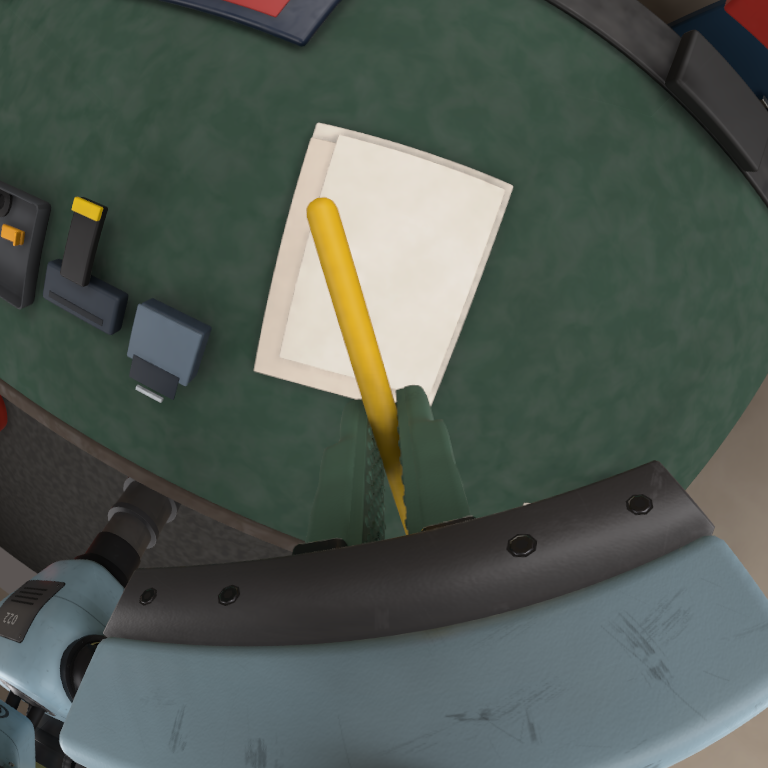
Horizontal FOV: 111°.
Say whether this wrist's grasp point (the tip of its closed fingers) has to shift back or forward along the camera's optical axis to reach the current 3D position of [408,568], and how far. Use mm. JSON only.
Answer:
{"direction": "back", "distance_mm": 95}

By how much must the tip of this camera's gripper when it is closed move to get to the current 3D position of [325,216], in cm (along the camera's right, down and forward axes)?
(-2.0, -6.2, -4.1)

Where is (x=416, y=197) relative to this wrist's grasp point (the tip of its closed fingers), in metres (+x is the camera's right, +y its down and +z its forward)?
(0.035, -0.221, 0.257)

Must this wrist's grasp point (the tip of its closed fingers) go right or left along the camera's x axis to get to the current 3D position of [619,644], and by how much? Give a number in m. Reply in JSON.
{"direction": "right", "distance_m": 0.026}

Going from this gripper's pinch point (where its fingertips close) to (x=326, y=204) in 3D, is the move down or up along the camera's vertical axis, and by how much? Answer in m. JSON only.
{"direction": "up", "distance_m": 0.066}

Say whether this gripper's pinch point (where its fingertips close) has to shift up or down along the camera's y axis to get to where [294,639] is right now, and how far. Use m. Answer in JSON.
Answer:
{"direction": "down", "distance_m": 0.026}

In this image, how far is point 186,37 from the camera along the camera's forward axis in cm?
31.5

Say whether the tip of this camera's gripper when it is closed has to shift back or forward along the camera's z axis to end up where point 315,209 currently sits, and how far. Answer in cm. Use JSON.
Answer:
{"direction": "back", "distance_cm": 4.2}

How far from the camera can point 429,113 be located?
378 mm

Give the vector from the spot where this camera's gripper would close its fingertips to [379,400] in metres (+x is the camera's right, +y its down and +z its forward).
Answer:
(-0.003, -0.007, -0.025)

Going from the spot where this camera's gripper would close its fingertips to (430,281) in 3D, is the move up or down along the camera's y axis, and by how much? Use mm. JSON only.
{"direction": "up", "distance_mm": 132}

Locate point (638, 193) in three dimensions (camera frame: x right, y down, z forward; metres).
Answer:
(0.338, -0.253, 0.408)

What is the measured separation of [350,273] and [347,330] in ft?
0.06

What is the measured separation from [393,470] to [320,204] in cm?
9.0

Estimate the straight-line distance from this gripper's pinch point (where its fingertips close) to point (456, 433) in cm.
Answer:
41.8

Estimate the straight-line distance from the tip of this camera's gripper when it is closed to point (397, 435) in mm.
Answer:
22

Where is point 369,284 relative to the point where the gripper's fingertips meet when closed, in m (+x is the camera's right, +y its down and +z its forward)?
(-0.019, -0.128, 0.299)

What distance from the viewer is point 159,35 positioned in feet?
1.01

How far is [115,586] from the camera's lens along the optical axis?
0.49 meters
